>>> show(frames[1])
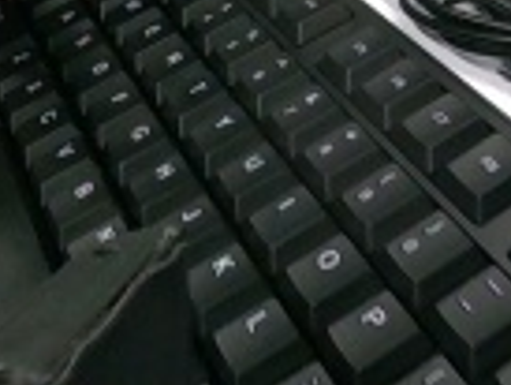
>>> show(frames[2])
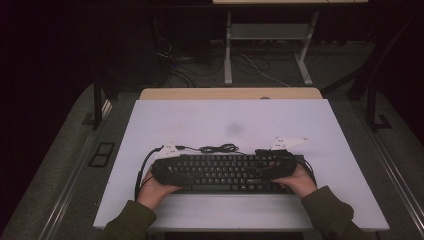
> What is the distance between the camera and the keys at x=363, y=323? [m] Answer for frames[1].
0.152 meters
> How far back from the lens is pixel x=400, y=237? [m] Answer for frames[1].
0.163 meters
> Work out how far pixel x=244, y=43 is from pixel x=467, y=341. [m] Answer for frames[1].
0.119 meters
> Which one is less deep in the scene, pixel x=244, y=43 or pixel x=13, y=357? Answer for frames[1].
Pixel x=13, y=357
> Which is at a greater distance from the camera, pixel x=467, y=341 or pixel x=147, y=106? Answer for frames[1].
Pixel x=147, y=106
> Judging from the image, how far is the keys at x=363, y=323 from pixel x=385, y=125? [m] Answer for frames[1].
0.057 meters
